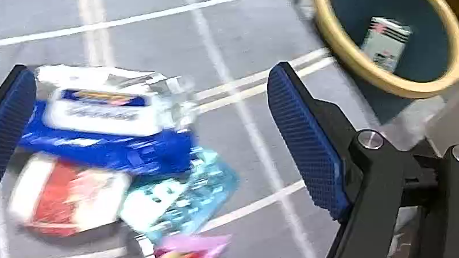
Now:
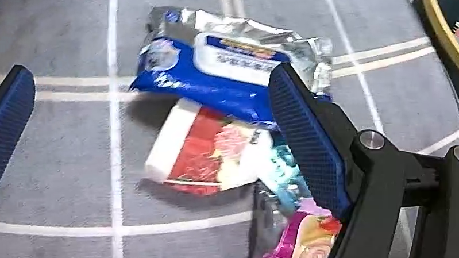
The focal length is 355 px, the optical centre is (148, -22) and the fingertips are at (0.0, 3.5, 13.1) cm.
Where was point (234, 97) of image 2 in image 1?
[85, 146]
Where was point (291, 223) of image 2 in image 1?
out of view
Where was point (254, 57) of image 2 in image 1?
[108, 105]
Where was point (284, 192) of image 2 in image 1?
[151, 230]
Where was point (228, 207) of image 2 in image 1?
[98, 244]
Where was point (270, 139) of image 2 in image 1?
[128, 181]
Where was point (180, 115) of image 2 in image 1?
[38, 166]
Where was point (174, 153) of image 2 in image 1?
[33, 200]
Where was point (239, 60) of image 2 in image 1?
[89, 111]
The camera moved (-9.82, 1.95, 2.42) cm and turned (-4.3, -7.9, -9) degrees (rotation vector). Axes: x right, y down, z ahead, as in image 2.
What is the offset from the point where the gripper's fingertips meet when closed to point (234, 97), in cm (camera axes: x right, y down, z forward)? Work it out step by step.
Match in image 1: (85, 146)
Lens distortion: too large to triangulate
Estimated depth ≈ 24.5 cm
Right of the camera ≈ 6.3 cm
Down from the camera ≈ 8.7 cm
From the fingertips = (right, down, depth) − fingertips = (6.3, 8.7, 24.5) − (0.0, 3.5, 13.1) = (6.3, 5.2, 11.4) cm
Between the fingers? no
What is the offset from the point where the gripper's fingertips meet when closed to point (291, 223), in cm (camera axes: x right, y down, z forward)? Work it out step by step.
Match in image 1: out of view, so can't triangulate
Estimated depth ≈ 19.2 cm
Right of the camera ≈ 10.2 cm
Down from the camera ≈ 17.4 cm
From the fingertips = (right, down, depth) − fingertips = (10.2, 17.4, 19.2) − (0.0, 3.5, 13.1) = (10.2, 13.9, 6.1) cm
Between the fingers? no
